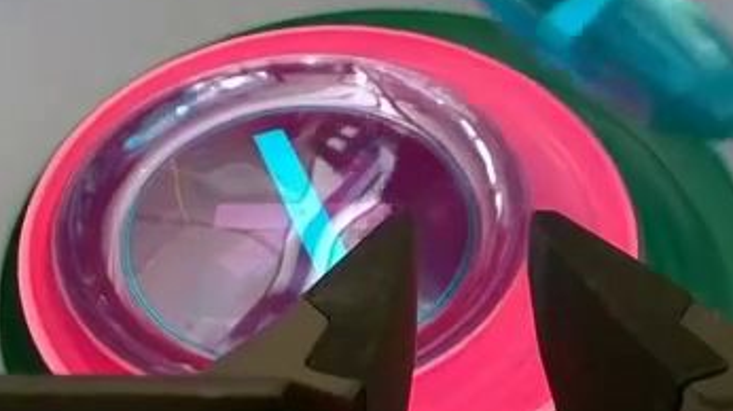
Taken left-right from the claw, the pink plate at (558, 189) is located 42 mm to the right.
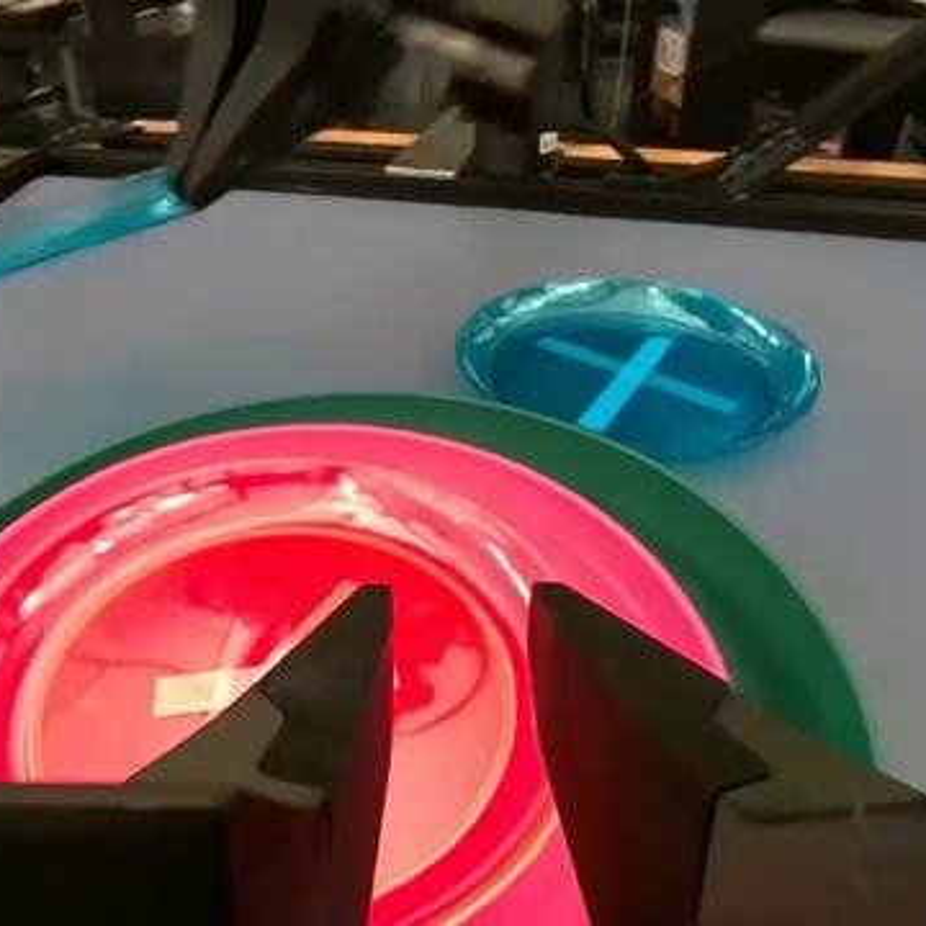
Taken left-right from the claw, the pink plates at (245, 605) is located 49 mm to the left.
